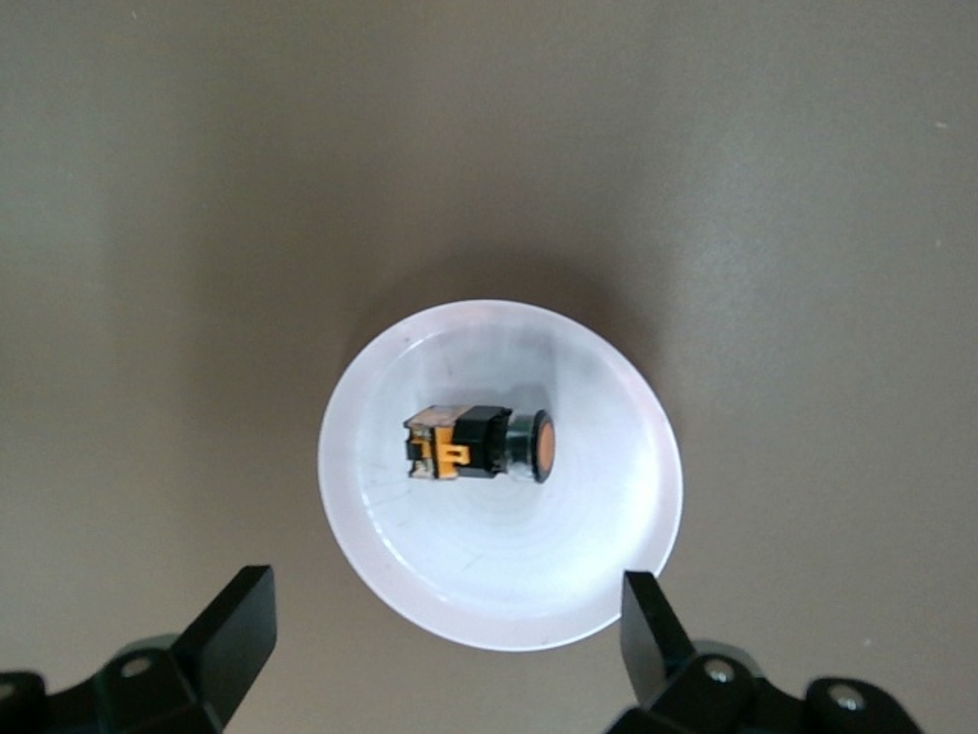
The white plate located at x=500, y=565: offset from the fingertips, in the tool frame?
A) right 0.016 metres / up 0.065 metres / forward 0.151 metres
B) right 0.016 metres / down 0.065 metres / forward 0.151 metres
B
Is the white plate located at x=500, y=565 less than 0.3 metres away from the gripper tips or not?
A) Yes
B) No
A
